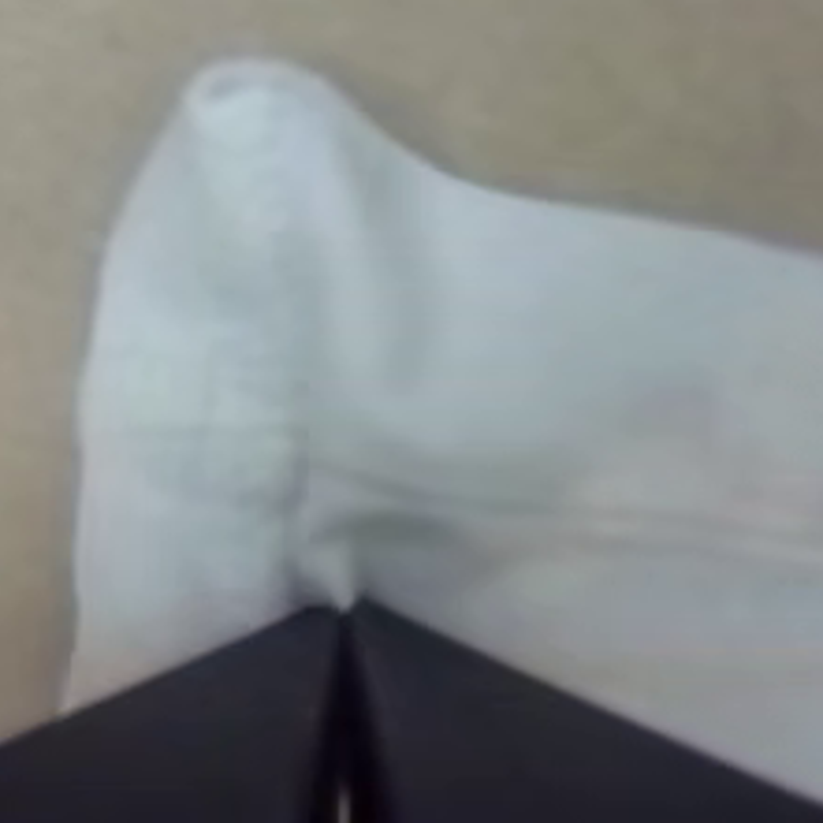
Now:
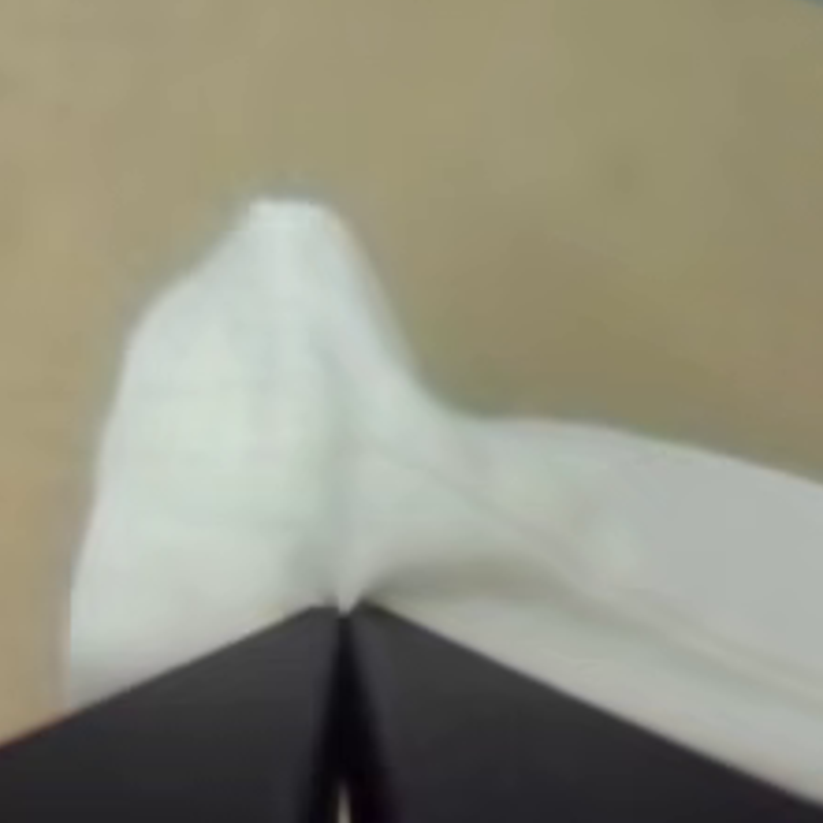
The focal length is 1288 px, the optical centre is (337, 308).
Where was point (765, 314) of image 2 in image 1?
out of view
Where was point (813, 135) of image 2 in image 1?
out of view
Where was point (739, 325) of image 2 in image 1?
out of view
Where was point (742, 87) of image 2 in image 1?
out of view
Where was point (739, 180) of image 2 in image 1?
out of view
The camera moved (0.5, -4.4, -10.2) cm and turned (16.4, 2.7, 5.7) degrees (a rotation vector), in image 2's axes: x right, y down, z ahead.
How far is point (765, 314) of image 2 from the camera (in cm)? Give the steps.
Match in image 1: out of view, so can't triangulate
Depth ~ 26.9 cm
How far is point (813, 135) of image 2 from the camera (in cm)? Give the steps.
Match in image 1: out of view, so can't triangulate
Depth ~ 29.3 cm
